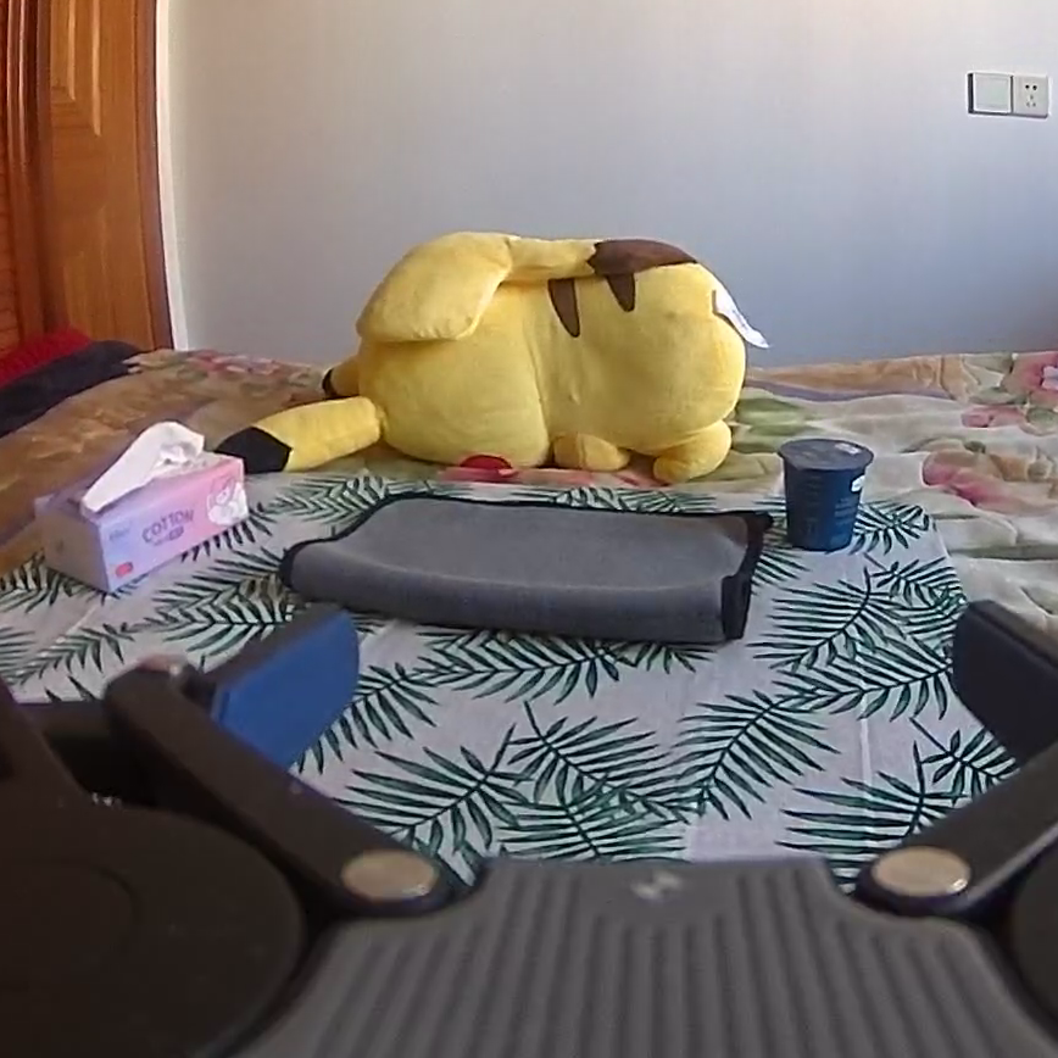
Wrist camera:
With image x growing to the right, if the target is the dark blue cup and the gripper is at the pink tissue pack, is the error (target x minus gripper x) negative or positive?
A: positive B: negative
A
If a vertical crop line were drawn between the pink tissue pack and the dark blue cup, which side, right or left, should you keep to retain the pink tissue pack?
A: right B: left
B
